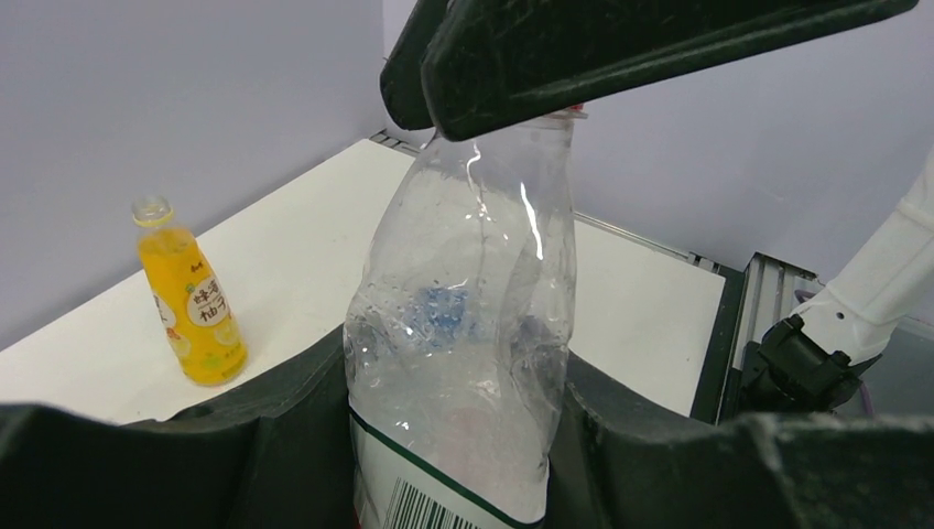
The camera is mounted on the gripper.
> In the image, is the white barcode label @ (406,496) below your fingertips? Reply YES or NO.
YES
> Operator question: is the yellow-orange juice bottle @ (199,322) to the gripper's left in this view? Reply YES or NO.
YES
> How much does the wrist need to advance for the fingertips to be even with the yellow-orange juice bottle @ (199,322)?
17.1cm
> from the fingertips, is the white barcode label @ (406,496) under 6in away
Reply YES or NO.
YES
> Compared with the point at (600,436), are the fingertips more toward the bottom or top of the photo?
top
